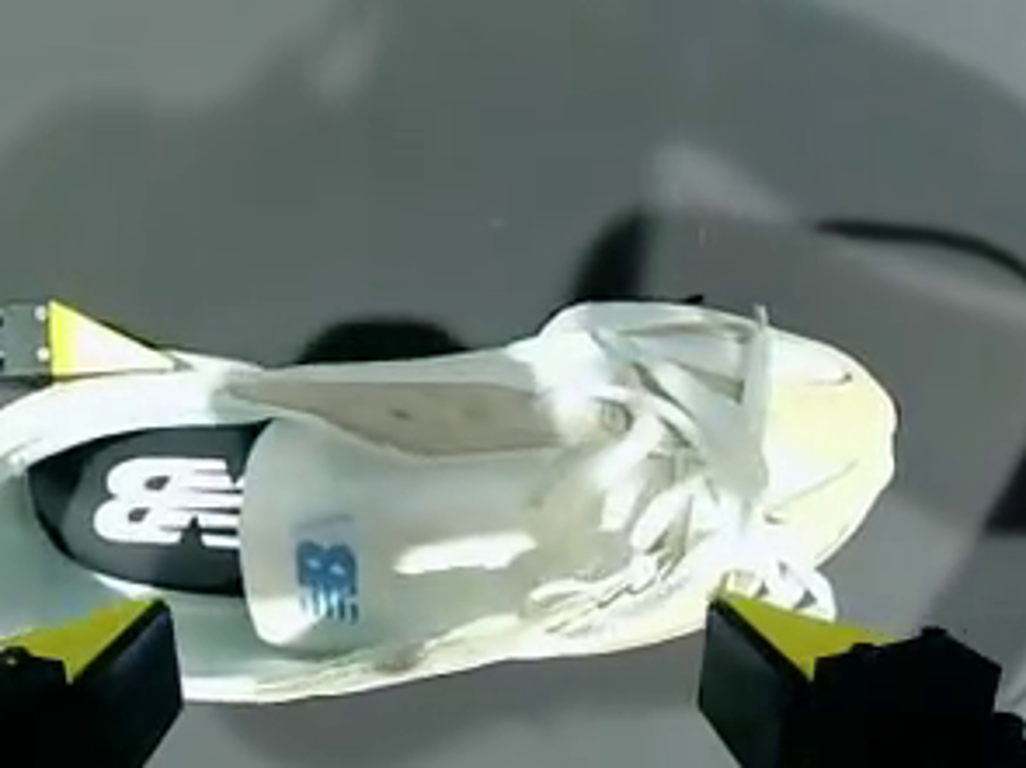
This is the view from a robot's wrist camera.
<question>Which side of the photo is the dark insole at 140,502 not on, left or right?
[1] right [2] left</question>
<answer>1</answer>
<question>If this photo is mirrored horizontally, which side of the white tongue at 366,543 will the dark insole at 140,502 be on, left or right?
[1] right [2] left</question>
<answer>1</answer>
